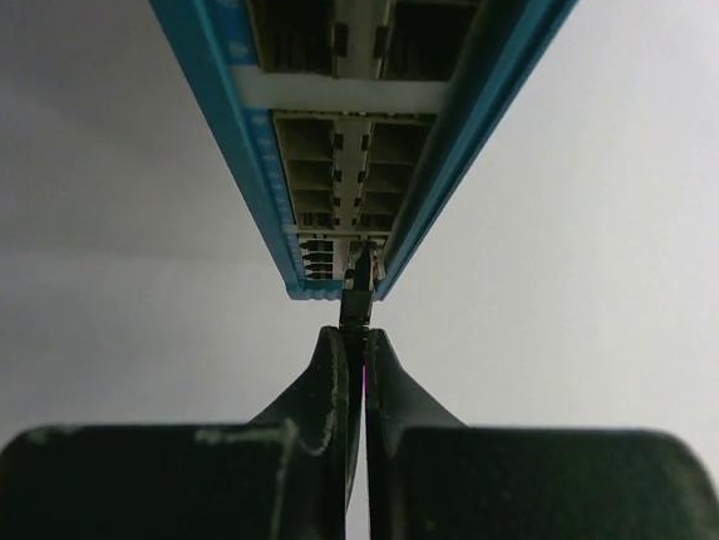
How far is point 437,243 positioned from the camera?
329 mm

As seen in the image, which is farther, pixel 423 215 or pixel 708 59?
pixel 708 59

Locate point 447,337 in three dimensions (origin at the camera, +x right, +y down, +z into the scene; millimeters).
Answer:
(61, 46, 339)

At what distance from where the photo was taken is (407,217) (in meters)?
0.11

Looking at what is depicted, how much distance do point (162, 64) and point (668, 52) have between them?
1.092ft

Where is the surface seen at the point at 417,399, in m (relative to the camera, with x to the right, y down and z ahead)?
(0.011, 0.024, 0.090)

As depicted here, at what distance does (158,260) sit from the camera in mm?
340

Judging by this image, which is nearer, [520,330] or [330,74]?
[330,74]

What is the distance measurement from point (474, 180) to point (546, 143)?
0.173 ft

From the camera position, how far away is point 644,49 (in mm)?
318

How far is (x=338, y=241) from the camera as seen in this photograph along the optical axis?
5.18 inches

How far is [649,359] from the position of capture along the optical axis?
0.35 m

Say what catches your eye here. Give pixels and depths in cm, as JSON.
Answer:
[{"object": "plug", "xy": [358, 299], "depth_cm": 14.1}, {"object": "switch port", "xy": [320, 260], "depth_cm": 14.6}]

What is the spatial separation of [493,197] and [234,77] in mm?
275

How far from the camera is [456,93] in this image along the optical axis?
0.240 ft

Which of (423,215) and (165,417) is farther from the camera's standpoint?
(165,417)

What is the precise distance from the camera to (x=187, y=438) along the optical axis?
33mm

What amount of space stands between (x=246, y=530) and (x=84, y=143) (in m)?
0.36
